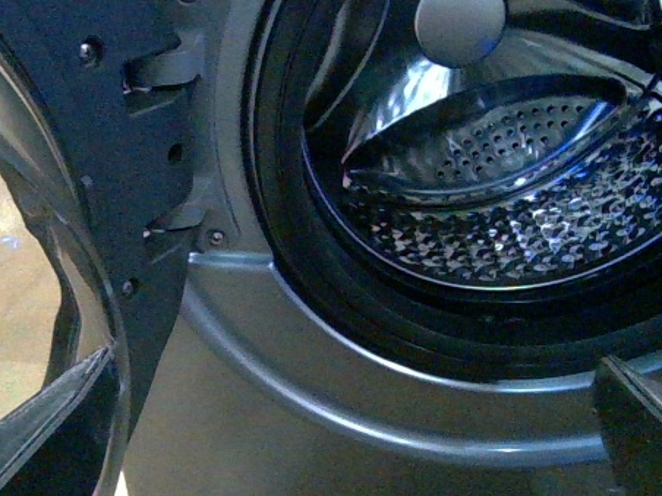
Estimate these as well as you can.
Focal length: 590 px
Question: Depth estimate for the spot at (617,327), please.
Answer: about 17.7 inches

Question: Work out how much farther the spot at (532,221) lies from the camera than the spot at (47,87) does.
Answer: about 19.0 inches

Question: Along the optical axis, what's the offset from the spot at (257,334) to the spot at (419,10)?
Answer: about 11.4 inches

Question: Find out if the spot at (507,65) is farther than 20 inches from the camera
Answer: yes

Question: How far from the camera would you say the spot at (233,170) is?
Answer: about 14.2 inches

Question: Let me check the distance from the spot at (419,10) to the spot at (507,65).
Answer: about 5.7 inches

